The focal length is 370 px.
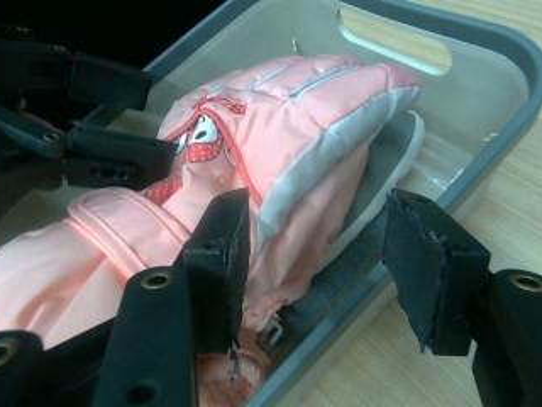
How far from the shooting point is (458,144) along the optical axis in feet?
0.746

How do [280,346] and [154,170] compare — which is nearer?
[154,170]

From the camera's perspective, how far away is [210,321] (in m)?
0.077

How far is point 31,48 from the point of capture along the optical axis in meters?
0.177

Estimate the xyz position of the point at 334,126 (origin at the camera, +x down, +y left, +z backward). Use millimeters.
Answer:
(-32, -27, -153)

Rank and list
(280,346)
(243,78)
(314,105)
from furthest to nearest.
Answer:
(280,346) > (243,78) > (314,105)

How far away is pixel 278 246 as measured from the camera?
0.505ft

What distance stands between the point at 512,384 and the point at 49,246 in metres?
0.135

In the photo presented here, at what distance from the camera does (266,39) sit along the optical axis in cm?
26.8

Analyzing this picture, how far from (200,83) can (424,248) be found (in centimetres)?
21.4

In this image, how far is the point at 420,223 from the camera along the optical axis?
8.3cm

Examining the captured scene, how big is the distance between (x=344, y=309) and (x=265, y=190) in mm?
53

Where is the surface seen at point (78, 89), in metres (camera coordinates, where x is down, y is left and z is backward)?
(-0.062, 0.104, -0.202)

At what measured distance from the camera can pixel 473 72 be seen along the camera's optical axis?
183 millimetres

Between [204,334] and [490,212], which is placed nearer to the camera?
[204,334]

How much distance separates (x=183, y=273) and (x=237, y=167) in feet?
0.298

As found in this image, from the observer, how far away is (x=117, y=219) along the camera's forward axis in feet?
0.434
